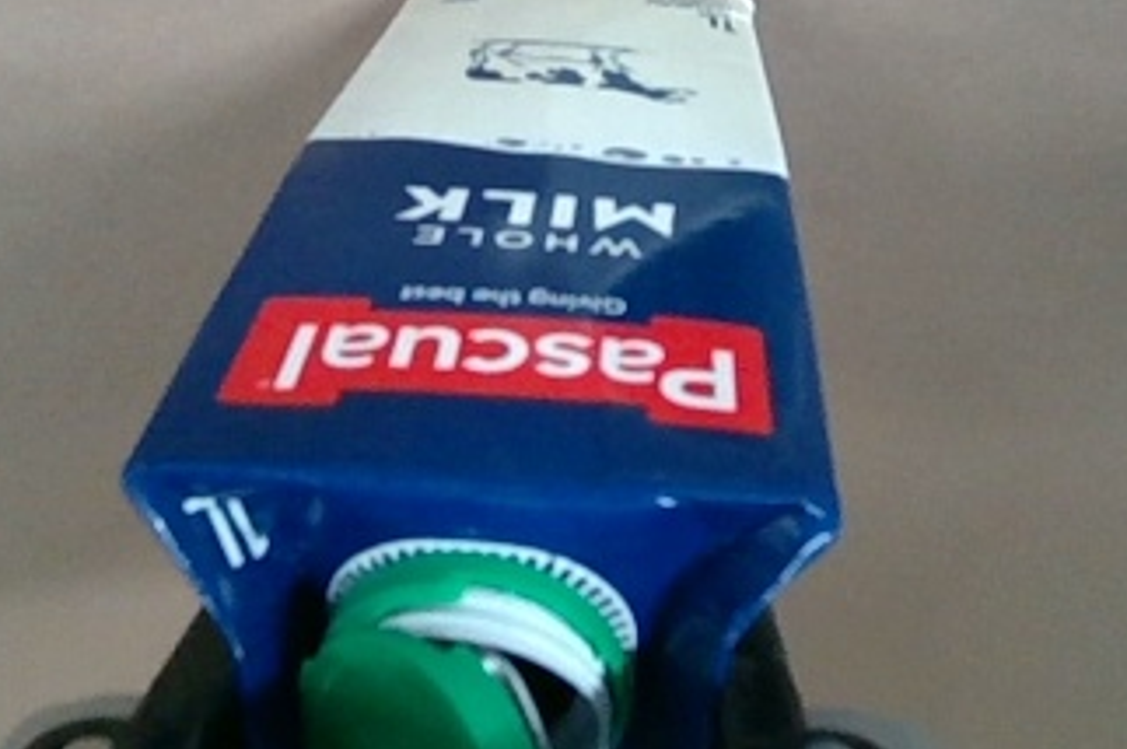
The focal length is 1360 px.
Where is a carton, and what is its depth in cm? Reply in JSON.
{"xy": [477, 467], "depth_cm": 12.5}
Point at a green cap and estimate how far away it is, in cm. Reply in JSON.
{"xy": [421, 729], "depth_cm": 11.9}
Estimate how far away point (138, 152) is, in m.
0.32
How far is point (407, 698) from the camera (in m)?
0.12
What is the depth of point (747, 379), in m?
0.14
